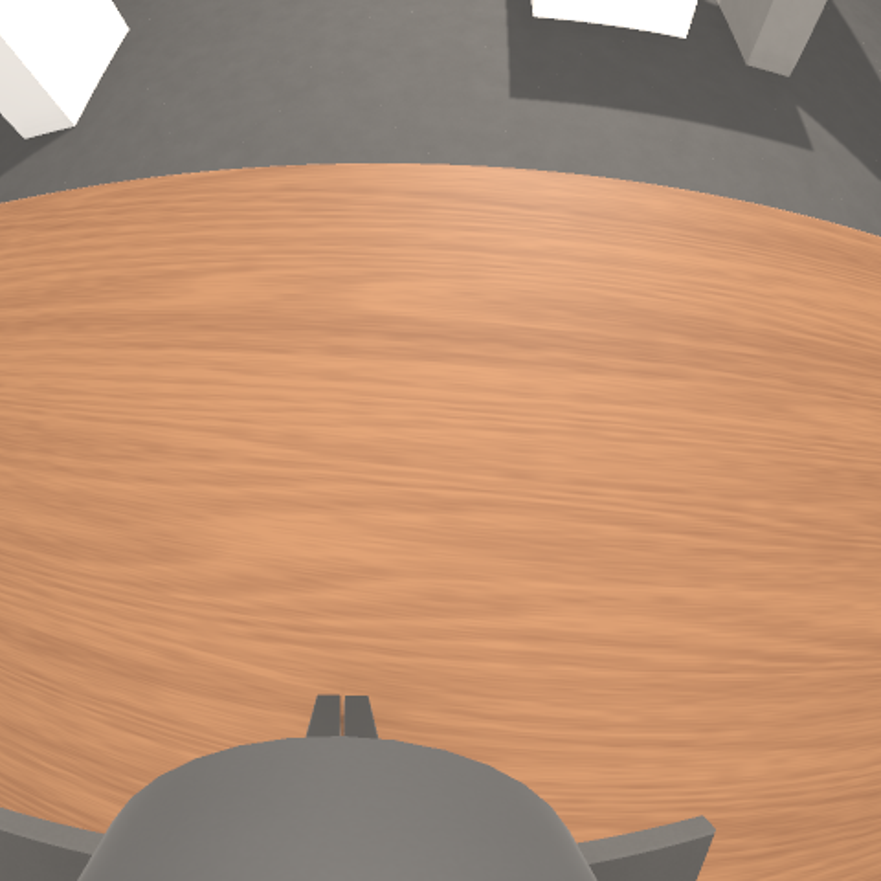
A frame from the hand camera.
1. sideways + vertical offset from gripper axis to the surface at (65,278)
Measure in inches.
Left by 4.5 in and up by 5.6 in
2. Determine the vertical component, in the gripper camera image, of the surface at (28,558)'s offset from the gripper's pointing line. Measure in inches.
Up by 1.3 in
3. For alignment with the surface at (28,558), is a left correction of the hand required? Return a boolean.
True
4. Shift the hand to face the surface at (300,498): how much over and up or down, in inches?
Left by 0.5 in and up by 2.3 in
5. What is the projected distance from the fingertips to the surface at (65,278) along the approach direction, in inches?
2.5 in
6. Along the direction of approach, how far does the surface at (300,498) lie ahead of the tips, in inches?
0.8 in
